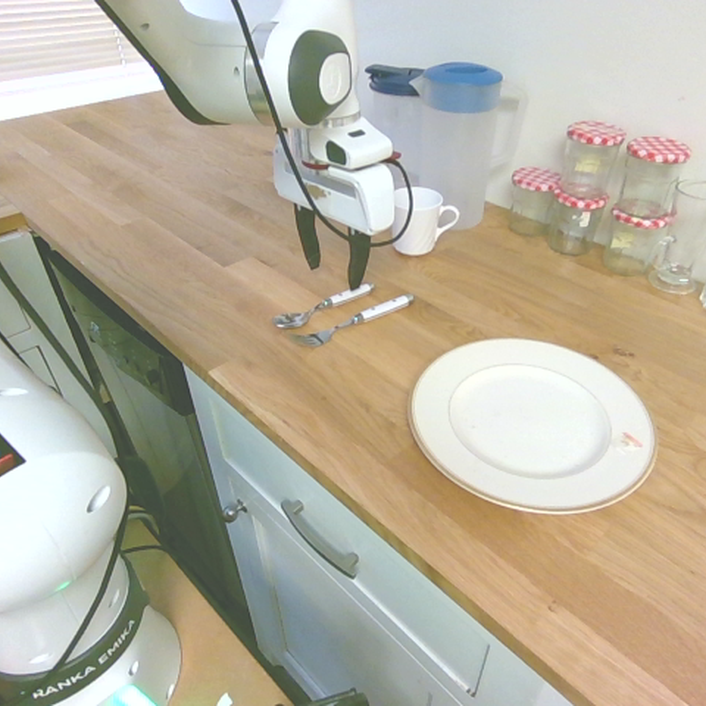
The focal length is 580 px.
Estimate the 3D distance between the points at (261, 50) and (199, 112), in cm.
9.8
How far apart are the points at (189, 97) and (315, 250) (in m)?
0.28
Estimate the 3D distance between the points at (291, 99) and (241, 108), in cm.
5.8
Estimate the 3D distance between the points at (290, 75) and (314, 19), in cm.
7.4
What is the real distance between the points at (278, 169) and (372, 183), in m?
0.18
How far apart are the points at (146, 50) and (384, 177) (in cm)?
26.6
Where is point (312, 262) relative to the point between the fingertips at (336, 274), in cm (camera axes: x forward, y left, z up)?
1.5, 3.4, 1.9
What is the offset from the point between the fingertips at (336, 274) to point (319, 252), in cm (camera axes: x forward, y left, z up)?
1.6, 2.4, 3.3
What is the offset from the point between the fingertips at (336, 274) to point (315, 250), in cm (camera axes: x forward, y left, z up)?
0.9, 3.0, 3.4
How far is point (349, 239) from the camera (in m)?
0.73
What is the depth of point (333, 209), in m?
0.71
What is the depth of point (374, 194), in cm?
65.5
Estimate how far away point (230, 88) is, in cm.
55.3
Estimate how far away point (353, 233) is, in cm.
71.4
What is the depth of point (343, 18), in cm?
59.5
